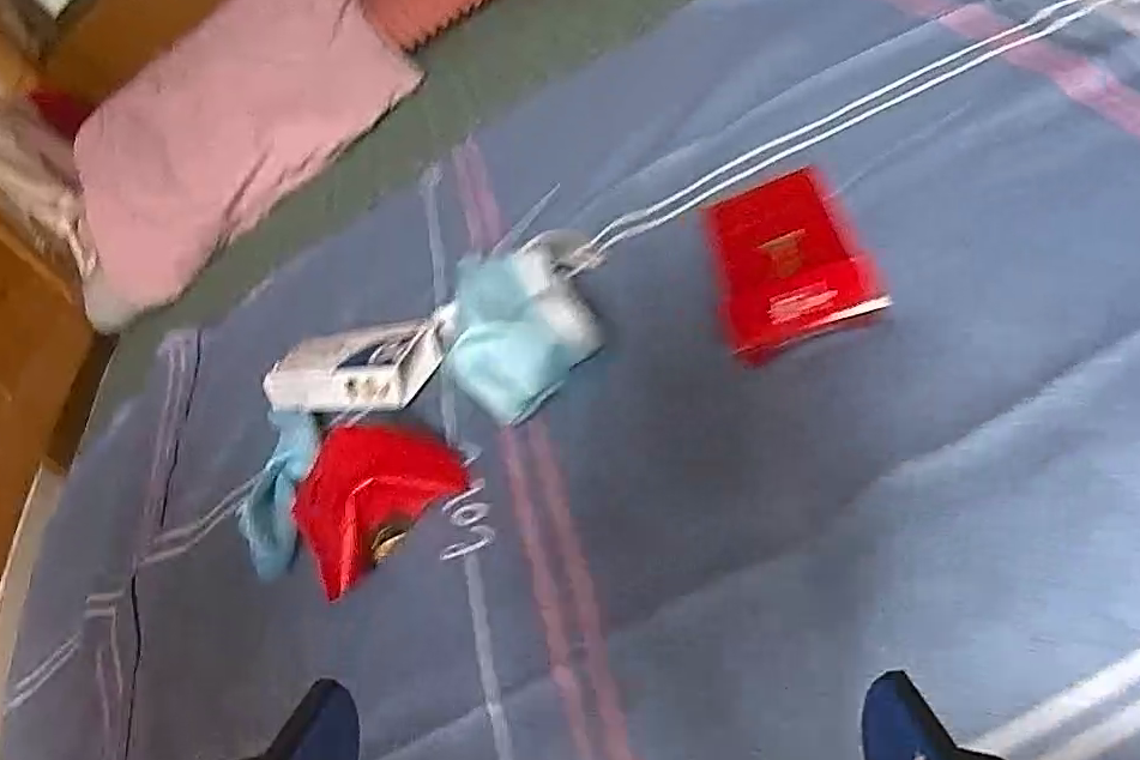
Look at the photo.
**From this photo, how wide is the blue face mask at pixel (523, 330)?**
around 2.5 in

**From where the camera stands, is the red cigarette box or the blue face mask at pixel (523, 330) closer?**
the red cigarette box

